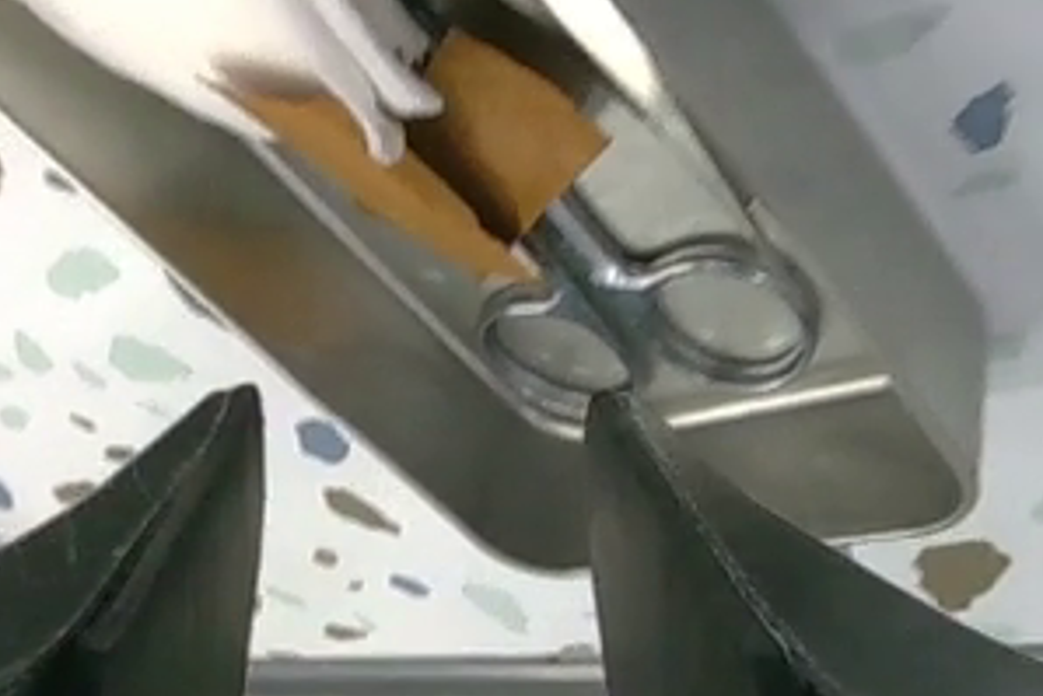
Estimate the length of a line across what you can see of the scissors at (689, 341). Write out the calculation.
Real size ≈ 4.9 cm
Edges: (502, 287), (794, 372)
Size in the image = √((794 - 502)² + (372 - 287)²) = 304 px
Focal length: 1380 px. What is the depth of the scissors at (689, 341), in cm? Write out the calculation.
Distance from the camera = focal length × real size / size in the image = 1380 × 4.9 / 304 = 22.2 cm
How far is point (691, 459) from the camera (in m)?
0.119
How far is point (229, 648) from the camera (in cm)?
12.1
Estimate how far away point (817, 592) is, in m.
0.089
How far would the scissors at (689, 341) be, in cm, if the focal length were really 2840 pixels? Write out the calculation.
Distance from the camera = focal length × real size / size in the image = 2840 × 4.9 / 304 = 45.8 cm
